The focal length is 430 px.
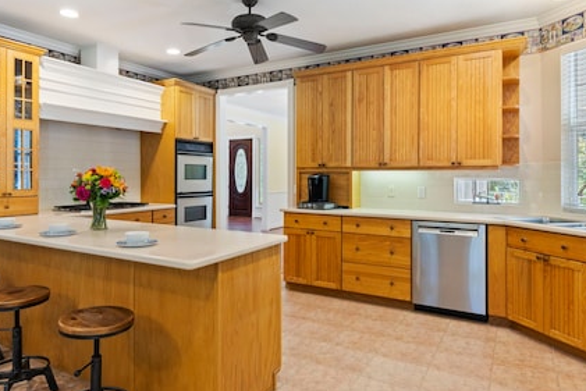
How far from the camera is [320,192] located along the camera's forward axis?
486cm

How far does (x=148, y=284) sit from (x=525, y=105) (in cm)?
370

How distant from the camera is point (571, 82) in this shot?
151 inches

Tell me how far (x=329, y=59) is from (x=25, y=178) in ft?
11.2

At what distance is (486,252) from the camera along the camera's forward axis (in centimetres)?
380

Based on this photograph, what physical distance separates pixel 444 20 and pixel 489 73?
2.04ft

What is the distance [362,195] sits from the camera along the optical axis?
496cm

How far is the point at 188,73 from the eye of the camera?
578cm

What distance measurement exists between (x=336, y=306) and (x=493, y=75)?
8.24 feet

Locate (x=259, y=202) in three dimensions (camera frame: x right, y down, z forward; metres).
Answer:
(-0.83, 0.16, 10.41)

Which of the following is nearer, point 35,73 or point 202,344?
point 202,344

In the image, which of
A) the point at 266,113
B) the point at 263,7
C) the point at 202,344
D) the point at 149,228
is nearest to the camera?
the point at 202,344

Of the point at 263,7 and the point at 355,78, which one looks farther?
the point at 355,78

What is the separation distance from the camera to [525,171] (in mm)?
4195

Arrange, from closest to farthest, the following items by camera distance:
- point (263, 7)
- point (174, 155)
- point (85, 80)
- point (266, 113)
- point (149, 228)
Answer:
point (149, 228) < point (263, 7) < point (85, 80) < point (174, 155) < point (266, 113)

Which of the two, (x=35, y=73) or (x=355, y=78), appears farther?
(x=355, y=78)

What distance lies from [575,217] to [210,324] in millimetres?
3255

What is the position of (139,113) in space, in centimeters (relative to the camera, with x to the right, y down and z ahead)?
(-178, -95, 485)

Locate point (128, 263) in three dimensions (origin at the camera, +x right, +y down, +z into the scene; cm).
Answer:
(-90, 37, 229)

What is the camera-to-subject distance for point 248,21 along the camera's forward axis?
10.7 ft

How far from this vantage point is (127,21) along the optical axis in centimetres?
379

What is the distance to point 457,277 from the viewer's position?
390 centimetres

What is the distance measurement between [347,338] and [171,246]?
1799 mm
